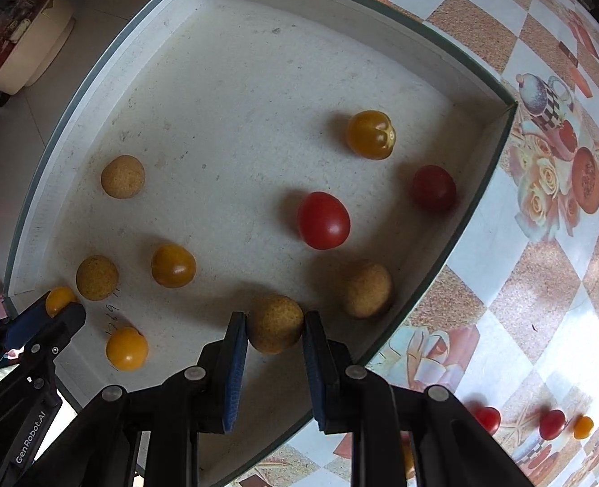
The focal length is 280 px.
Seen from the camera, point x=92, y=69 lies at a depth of 0.11 m.
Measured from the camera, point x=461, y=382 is 0.12 m away.
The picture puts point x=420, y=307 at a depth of 0.13 m.
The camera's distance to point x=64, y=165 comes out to 0.13 m.
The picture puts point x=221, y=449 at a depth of 0.13 m.
